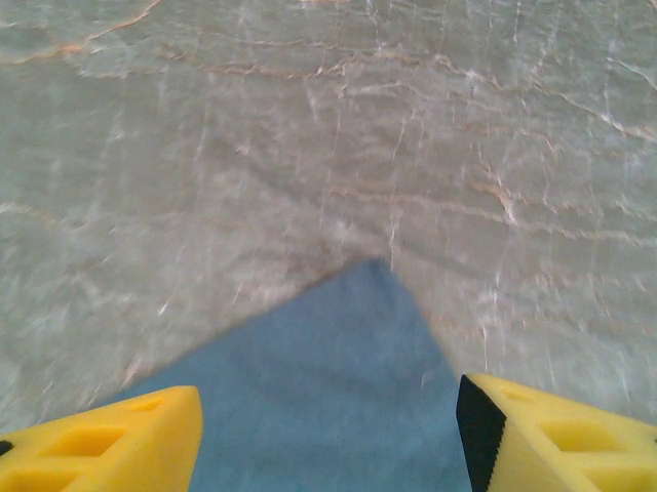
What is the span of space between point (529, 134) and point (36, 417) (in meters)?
0.22

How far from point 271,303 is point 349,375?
4.0 cm

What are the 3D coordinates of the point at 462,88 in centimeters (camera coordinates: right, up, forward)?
(5.4, 6.2, 15.6)

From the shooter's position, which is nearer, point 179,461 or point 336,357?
point 179,461

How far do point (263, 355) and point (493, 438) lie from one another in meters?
0.09

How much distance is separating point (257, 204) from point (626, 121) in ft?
0.48

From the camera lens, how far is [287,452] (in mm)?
149

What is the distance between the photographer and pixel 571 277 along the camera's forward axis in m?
0.15

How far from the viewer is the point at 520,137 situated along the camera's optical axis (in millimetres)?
155

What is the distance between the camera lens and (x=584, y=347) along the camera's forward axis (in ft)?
0.50

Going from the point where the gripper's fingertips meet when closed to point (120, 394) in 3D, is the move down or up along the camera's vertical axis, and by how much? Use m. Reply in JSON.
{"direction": "down", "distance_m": 0.021}

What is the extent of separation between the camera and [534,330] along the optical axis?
152 mm

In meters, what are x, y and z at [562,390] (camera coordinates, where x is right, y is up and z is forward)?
(0.090, -0.054, 0.151)

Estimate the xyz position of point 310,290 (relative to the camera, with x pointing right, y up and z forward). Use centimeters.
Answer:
(-0.5, -1.6, 15.2)

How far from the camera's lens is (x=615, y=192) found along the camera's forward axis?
15.4cm

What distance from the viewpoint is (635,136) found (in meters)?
0.15

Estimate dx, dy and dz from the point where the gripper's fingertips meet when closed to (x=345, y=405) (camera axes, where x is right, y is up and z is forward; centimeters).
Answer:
(0.7, -2.4, 5.7)

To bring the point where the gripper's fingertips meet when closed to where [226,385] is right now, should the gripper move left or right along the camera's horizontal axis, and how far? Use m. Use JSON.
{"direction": "left", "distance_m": 0.038}

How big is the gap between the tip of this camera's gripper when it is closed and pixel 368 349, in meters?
0.06

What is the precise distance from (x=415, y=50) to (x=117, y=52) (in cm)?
11.7

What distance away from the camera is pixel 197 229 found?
0.15 metres

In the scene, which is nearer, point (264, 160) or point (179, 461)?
point (179, 461)

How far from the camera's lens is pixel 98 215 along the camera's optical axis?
0.15 m

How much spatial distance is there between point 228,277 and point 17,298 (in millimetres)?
81

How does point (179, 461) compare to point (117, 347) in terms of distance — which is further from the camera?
point (117, 347)
